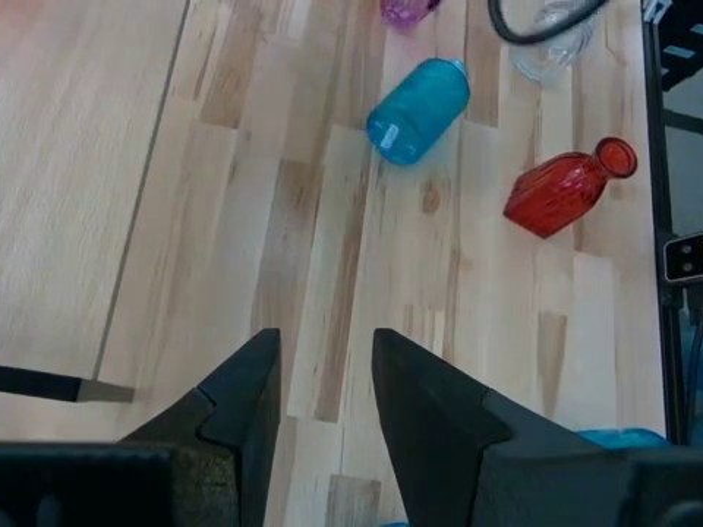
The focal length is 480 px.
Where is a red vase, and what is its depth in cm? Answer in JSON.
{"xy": [558, 189], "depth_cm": 42.4}
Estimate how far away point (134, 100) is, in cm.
28.5
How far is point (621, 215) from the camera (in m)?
0.50
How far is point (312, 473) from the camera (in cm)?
38.6
